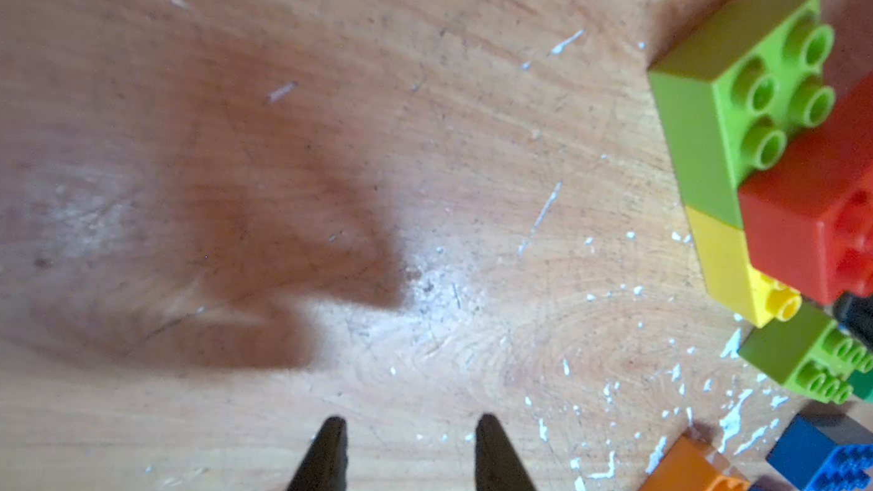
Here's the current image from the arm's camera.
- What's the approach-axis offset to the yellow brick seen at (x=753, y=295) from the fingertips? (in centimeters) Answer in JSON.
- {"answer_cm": 4.5}
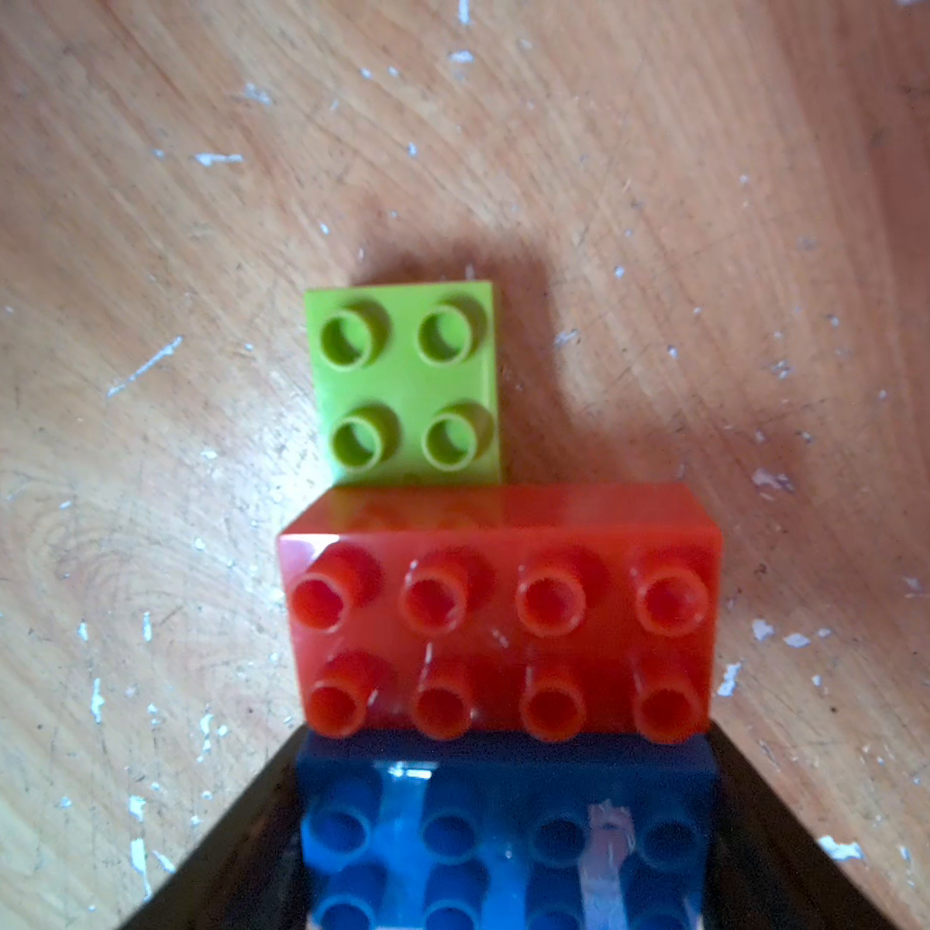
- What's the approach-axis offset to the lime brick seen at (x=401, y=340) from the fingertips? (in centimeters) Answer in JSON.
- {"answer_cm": 2.1}
